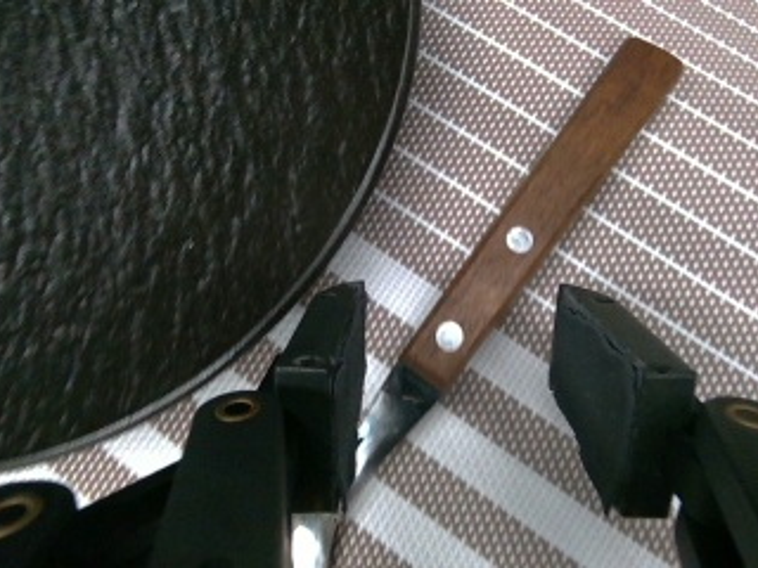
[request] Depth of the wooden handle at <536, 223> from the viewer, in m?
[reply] 0.123 m
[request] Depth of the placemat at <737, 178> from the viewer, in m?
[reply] 0.130 m
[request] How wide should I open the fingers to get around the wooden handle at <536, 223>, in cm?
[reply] 1.5 cm
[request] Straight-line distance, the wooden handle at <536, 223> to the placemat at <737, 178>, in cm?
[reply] 5.5 cm
